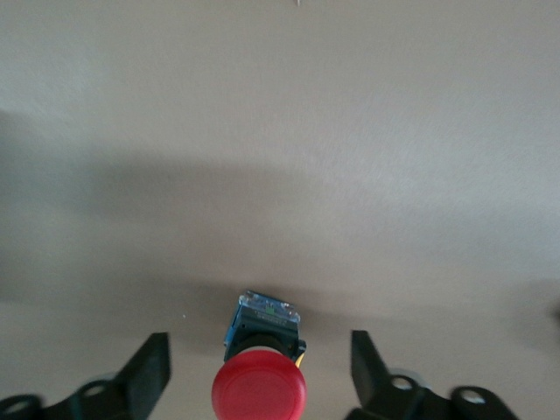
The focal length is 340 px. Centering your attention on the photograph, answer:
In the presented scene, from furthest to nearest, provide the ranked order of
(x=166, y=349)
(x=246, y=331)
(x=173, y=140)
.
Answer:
1. (x=173, y=140)
2. (x=246, y=331)
3. (x=166, y=349)

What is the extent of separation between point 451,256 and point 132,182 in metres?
0.20

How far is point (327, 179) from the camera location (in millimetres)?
200

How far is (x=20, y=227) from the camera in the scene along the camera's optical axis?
0.20 meters

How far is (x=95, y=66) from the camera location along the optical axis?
0.19 meters

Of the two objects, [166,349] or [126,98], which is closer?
[166,349]

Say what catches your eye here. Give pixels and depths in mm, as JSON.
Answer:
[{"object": "red button", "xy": [260, 388], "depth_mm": 130}, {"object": "brown tabletop", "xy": [280, 131], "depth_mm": 196}]

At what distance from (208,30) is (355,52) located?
83 millimetres

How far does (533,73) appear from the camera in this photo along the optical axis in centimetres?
19.7

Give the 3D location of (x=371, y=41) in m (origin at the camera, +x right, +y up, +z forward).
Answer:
(0.050, 0.098, 0.191)

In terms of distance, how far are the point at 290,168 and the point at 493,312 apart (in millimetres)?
159

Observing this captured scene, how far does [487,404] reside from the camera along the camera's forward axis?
94 millimetres

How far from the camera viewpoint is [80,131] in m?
0.19

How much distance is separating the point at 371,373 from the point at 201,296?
12.1 cm

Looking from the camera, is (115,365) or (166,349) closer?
(166,349)

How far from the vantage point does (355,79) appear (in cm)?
19.3

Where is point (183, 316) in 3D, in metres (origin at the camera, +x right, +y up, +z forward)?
(-0.061, -0.063, 0.208)

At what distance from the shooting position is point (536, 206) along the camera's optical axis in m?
0.21
